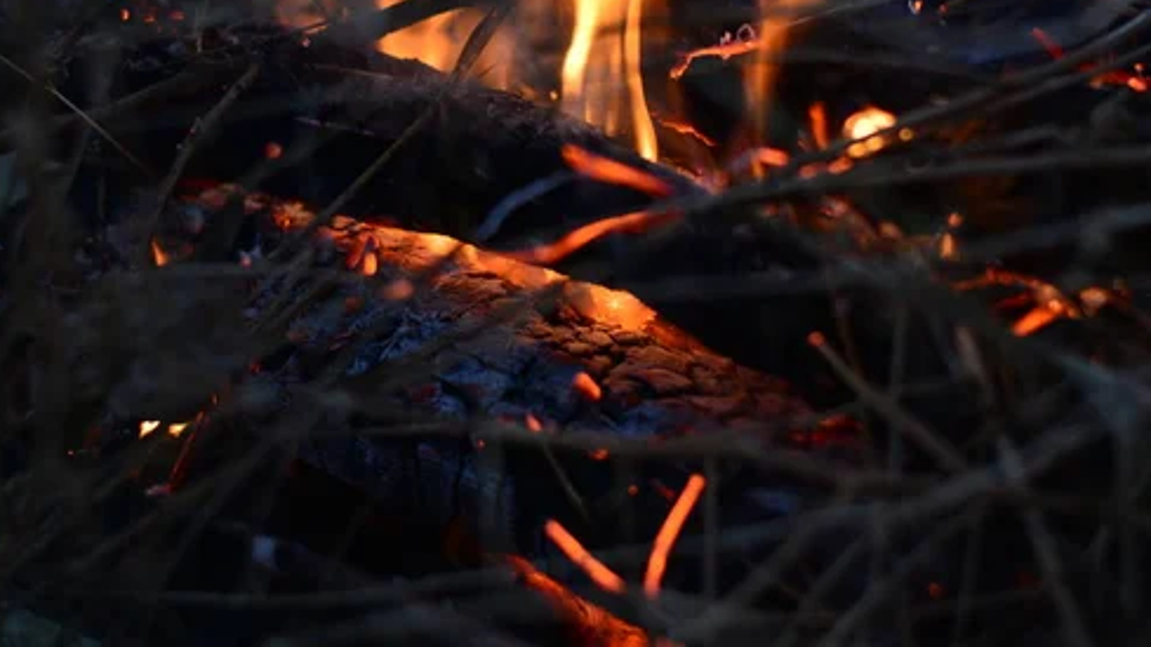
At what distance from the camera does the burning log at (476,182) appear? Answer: Approximately 40.0 inches.
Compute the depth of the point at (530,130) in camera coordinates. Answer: 39.2 inches.
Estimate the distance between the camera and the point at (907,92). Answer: I'd estimate 43.5 inches.
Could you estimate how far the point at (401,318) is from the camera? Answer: Its depth is about 42.3 inches.
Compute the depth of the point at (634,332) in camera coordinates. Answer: The depth is 41.4 inches.
